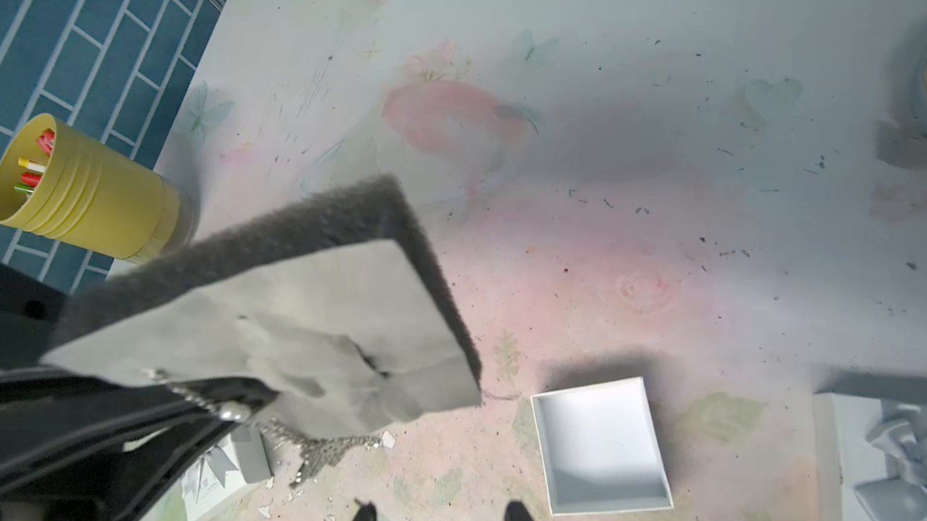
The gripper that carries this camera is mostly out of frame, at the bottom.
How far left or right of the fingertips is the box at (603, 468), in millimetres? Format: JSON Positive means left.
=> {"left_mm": -117}
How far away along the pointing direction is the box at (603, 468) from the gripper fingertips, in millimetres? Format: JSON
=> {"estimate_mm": 138}
